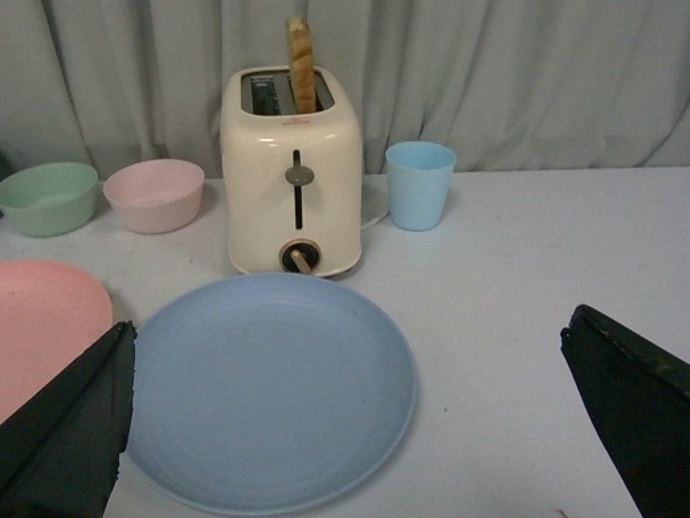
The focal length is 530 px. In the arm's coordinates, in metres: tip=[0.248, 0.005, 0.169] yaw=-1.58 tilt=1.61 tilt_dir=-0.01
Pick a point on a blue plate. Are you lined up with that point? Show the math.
Blue plate: pixel (269, 386)
Where the gripper would land if lowered straight down: below the image
Error right in the image ≈ -0.030 m
Error up in the image ≈ 0.220 m
Image right, in the arm's axes = (cos(yaw), sin(yaw)) = (cos(-1.58), sin(-1.58)) = (-0.009, -1.000)
Image up, in the arm's axes = (-sin(yaw), cos(yaw)) = (1.000, -0.009)
Move = error right × image right + error up × image up = -0.030 × (-0.009, -1.000) + 0.220 × (1.000, -0.009) = (0.220, 0.028) m
New position = tip + move = (0.248, 0.005) + (0.220, 0.028) = (0.468, 0.033) m
Length of the move = √(0.220² + 0.028²) = 0.222 m
Lined up (within 0.02 m)? 0.222 ≥ 0.02, so no
